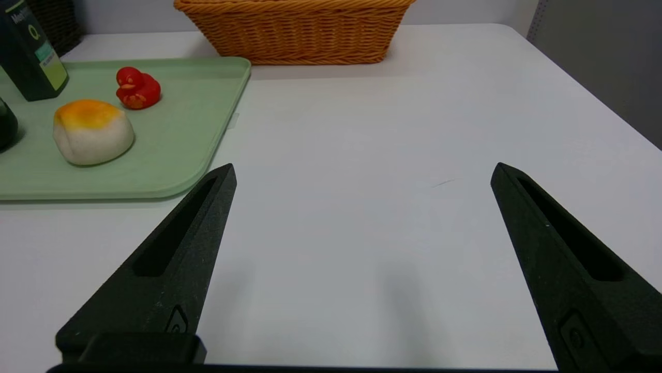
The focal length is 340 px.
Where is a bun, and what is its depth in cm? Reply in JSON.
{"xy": [92, 131], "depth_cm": 28.4}
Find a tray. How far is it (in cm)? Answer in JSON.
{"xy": [207, 130], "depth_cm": 33.7}
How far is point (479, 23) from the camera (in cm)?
57.5
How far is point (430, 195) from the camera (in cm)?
26.5
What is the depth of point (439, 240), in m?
0.231
